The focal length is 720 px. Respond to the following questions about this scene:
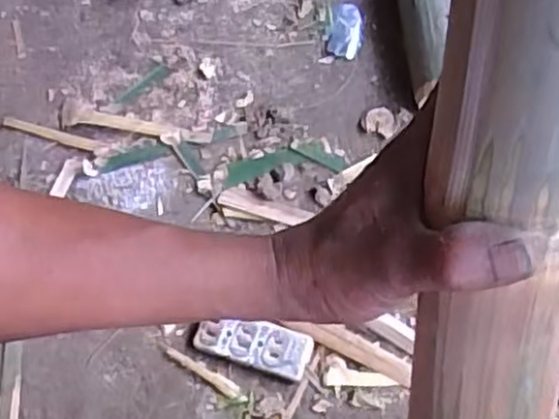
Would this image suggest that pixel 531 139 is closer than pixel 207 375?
Yes

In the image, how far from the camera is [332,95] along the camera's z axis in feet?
2.691

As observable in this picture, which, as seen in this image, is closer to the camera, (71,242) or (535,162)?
(535,162)

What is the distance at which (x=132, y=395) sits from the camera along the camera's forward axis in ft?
2.112

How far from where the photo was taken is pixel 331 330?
0.669 metres

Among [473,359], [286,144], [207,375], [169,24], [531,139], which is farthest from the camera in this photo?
[169,24]

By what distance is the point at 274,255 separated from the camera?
317mm

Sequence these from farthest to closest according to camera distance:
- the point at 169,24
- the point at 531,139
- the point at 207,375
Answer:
the point at 169,24 > the point at 207,375 > the point at 531,139

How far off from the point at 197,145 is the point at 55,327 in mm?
485

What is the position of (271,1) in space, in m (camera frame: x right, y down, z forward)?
(-0.010, -0.263, 0.904)

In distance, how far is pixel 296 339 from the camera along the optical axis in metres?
0.660

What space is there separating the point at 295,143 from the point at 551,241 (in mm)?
529

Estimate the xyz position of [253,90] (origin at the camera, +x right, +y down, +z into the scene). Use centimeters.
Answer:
(-3.0, -13.7, 82.4)

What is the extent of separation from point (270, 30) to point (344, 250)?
2.032 feet

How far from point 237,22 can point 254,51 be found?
0.187 ft

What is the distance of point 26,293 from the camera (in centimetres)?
29.9

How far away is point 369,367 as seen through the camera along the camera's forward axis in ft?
2.143

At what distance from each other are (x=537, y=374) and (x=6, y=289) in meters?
0.223

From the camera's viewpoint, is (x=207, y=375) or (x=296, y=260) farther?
(x=207, y=375)

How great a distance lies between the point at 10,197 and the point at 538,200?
0.715 ft

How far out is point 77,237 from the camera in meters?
0.302

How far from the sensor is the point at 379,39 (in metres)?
0.862

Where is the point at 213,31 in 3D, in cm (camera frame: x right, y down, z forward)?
(-8.0, -21.7, 87.2)
